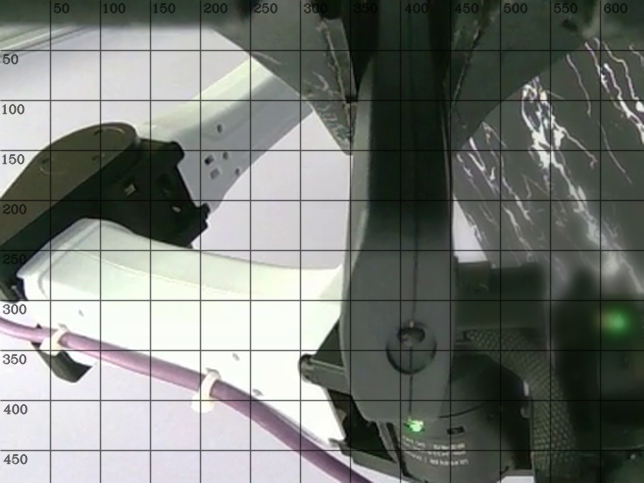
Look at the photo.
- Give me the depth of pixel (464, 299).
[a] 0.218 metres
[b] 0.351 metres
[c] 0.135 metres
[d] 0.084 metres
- a
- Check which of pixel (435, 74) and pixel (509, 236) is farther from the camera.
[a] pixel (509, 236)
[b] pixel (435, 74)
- a
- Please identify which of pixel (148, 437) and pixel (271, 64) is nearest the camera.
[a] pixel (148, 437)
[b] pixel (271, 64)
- b
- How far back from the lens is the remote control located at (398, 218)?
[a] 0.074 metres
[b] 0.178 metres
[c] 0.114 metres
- a
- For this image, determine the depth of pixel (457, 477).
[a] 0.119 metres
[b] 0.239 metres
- b
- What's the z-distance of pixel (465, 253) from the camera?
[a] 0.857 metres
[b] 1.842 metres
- a
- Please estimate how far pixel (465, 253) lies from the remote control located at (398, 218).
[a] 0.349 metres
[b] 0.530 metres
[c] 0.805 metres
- c
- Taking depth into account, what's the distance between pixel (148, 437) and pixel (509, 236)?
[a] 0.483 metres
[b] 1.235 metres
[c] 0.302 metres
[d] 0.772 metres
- a
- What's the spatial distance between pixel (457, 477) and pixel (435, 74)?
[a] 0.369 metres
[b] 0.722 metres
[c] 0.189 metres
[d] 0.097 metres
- c
